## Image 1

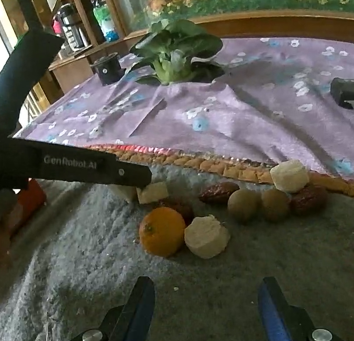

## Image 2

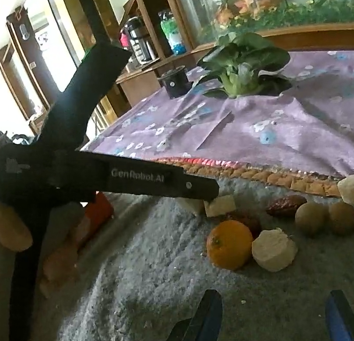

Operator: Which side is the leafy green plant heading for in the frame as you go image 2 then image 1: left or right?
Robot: left
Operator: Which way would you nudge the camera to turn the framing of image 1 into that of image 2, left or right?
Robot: left
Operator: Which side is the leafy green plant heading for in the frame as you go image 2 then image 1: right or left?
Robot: left
